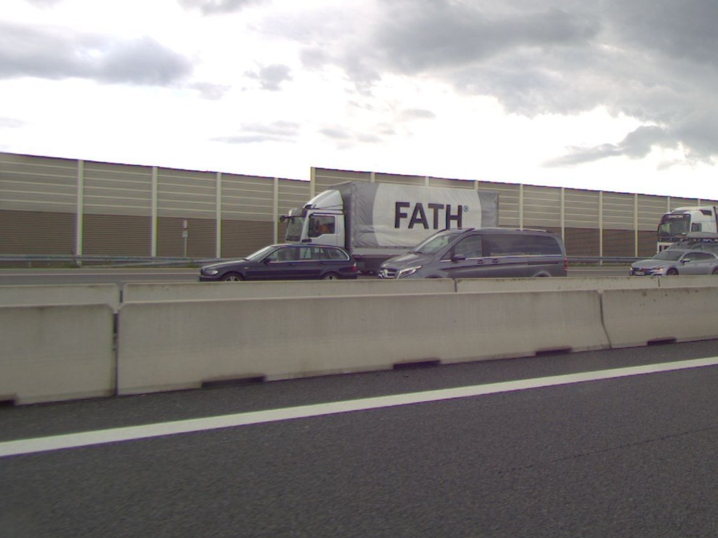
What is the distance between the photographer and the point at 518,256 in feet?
49.8

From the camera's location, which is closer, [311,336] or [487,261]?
[311,336]

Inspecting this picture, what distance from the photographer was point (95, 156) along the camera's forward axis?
38.6m

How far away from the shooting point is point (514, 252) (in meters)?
15.2

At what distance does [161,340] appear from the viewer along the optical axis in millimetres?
6123

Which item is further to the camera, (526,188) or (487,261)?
(526,188)

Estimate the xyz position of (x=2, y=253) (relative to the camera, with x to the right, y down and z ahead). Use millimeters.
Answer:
(-18371, -834, 35050)

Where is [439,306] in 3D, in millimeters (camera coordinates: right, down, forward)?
(978, 441, 7274)

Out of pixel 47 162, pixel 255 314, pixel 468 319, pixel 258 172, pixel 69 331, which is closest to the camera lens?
pixel 69 331

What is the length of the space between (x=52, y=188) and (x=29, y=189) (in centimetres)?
111

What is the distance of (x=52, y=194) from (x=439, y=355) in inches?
1409

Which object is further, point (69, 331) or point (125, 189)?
point (125, 189)

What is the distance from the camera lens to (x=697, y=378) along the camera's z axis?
19.4 feet

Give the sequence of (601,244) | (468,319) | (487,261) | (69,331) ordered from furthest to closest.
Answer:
(601,244), (487,261), (468,319), (69,331)

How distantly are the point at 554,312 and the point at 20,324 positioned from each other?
5906 mm

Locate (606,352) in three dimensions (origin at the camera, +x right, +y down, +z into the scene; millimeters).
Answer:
(3187, 1043, 7491)

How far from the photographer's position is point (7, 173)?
36.4 m

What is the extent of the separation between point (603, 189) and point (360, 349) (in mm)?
45772

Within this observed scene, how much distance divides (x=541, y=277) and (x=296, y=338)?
8.12 meters

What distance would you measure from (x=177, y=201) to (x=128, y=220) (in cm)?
316

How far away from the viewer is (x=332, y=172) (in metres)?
38.8

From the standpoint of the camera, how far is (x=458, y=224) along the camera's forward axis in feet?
75.7

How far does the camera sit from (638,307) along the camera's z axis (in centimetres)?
849
